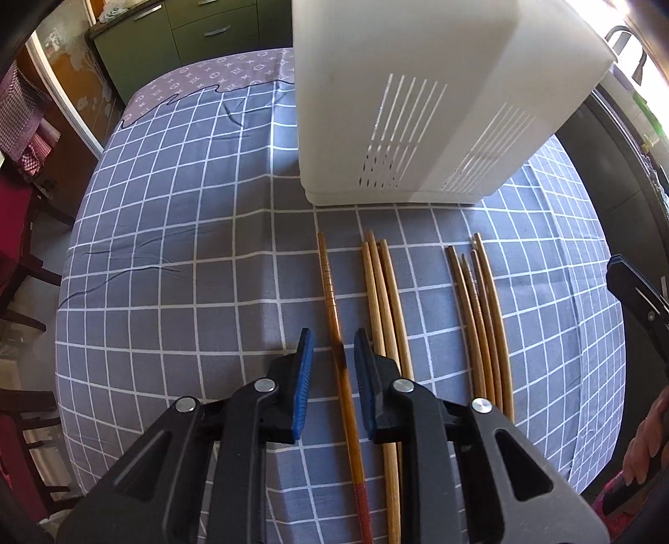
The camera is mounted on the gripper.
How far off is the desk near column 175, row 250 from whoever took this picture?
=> Approx. 0.142 metres.
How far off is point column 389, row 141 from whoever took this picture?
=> Approx. 0.102 metres.
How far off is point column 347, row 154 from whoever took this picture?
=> Approx. 0.110 metres.
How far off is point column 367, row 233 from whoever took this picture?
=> Approx. 0.153 metres.
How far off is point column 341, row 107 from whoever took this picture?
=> Approx. 0.082 metres.
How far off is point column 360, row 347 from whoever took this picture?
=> Approx. 0.107 metres.
